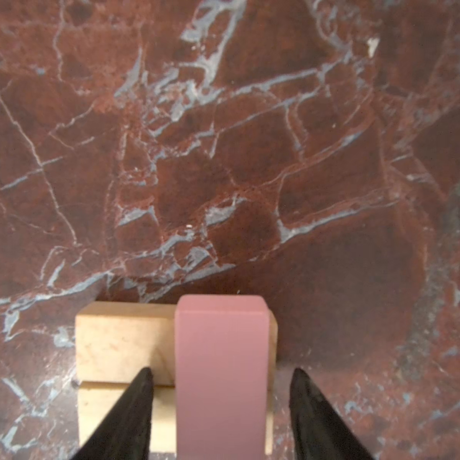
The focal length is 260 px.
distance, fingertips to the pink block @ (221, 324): 0.028 m
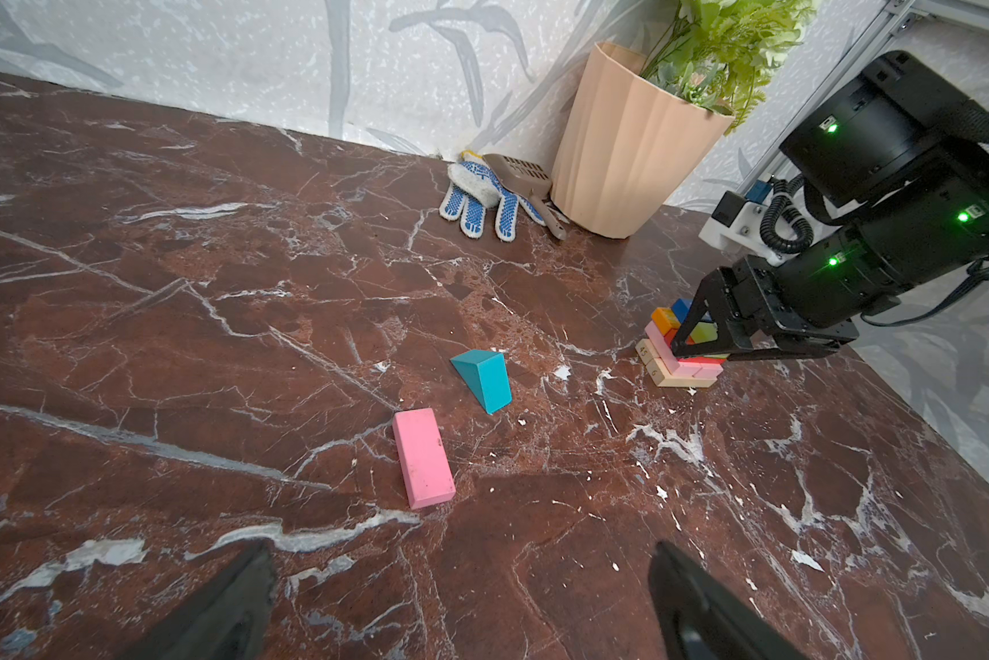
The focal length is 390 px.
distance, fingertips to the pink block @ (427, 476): 0.166 m
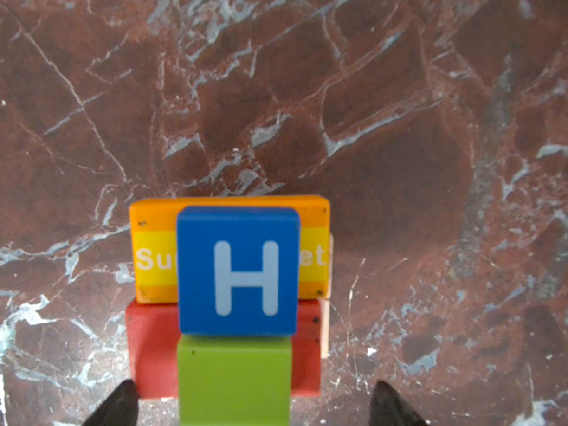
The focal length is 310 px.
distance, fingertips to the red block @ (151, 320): 0.035 m
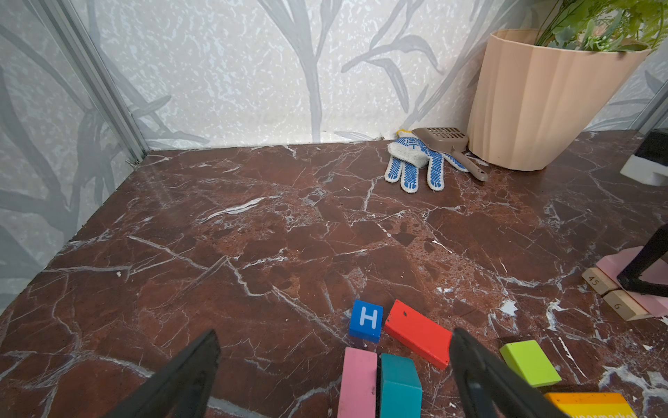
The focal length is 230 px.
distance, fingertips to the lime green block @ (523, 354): 0.218 m
